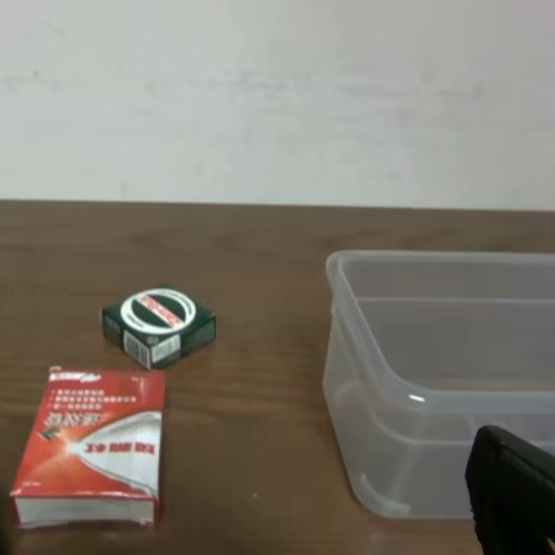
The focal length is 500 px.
Q1. Which side would I find the container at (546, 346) on relative to my fingers, left or right?
A1. right

Q2. What's the straight-line gap from fingertip to the red box at (87, 475)? Report lengths in centimetres. Digits only.
A2. 17.9

Q3. Would you need to slide right to line up with the dark green Zam-Buk box at (159, 326)?
A3. no

Q4. Approach-axis distance from fingertips to the container, please. Report lengths in centimetres. Digits only.
A4. 22.1

Q5. How far in front of the end effector tip, along its axis, is the dark green Zam-Buk box at (159, 326)? Report lengths in centimetres. Digits only.
A5. 23.9

